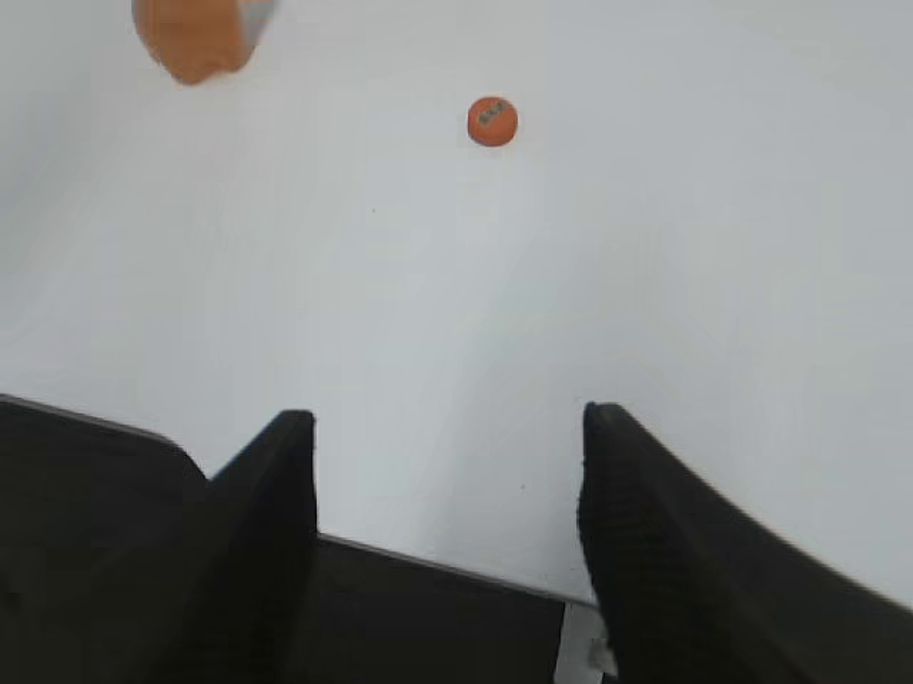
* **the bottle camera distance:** 0.40 m
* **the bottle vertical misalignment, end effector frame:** 0.05 m up
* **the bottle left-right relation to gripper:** left
